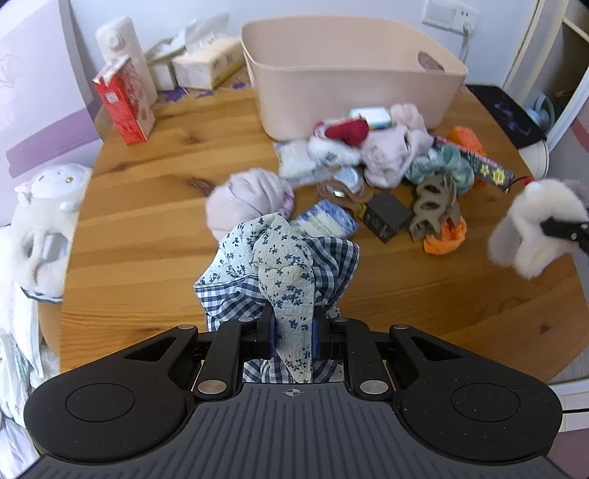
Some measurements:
### Which has the larger depth value, point (x=181, y=364) or point (x=137, y=323)?
1) point (x=137, y=323)
2) point (x=181, y=364)
1

### Work out which of point (x=436, y=365) and point (x=96, y=193) is closer to the camera.
1) point (x=96, y=193)
2) point (x=436, y=365)
2

### Quick one: depth of point (x=234, y=338)?
1) 8.7cm
2) 14.4cm
3) 5.3cm
4) 3.2cm
1

